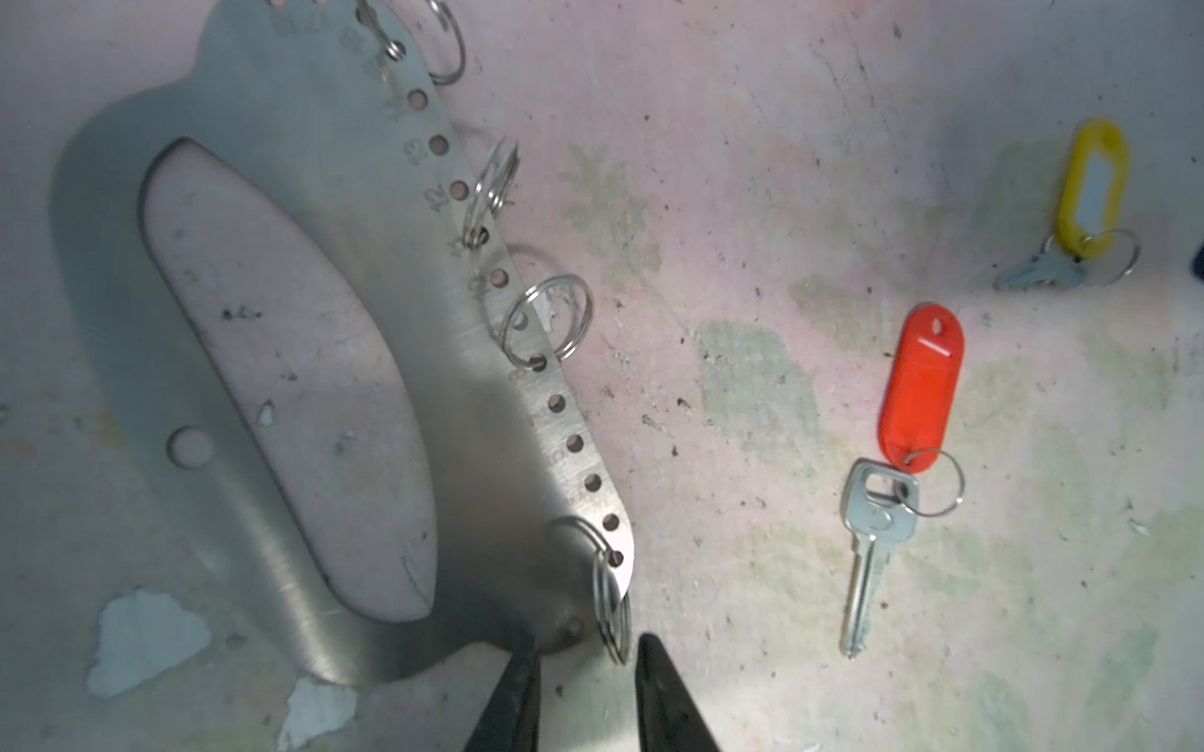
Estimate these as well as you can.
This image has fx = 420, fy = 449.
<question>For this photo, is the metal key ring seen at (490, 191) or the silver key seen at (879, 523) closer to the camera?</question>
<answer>the metal key ring</answer>
